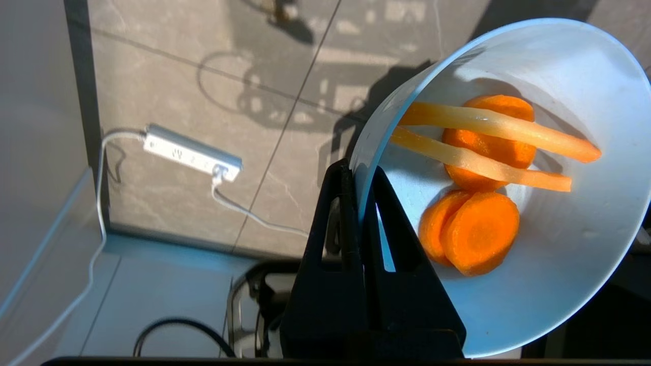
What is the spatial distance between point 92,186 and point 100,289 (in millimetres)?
375

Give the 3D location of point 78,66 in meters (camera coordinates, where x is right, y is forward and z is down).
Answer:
(-0.471, 0.624, -0.233)

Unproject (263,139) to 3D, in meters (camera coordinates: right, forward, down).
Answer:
(-0.145, 0.781, -0.117)

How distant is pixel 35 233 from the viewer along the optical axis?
0.521 metres

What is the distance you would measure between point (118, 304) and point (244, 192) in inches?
18.44

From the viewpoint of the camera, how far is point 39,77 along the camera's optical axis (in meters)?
0.441

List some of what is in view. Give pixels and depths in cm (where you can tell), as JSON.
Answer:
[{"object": "dish", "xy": [564, 264]}, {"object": "white power strip", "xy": [191, 152], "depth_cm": 77.9}, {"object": "scraps", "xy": [483, 229]}]

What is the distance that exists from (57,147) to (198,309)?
0.639 m

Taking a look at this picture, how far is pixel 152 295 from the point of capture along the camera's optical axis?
3.190 ft

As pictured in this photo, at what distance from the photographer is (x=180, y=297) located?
3.295ft

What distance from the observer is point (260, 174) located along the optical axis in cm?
87.1

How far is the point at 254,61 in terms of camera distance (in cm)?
62.6

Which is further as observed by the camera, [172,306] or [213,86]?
[172,306]

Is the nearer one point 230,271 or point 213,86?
point 213,86

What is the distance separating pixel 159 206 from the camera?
3.166 ft

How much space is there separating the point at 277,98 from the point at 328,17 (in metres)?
0.198

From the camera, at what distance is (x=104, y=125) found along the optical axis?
740 mm

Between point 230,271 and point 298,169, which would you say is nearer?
point 298,169
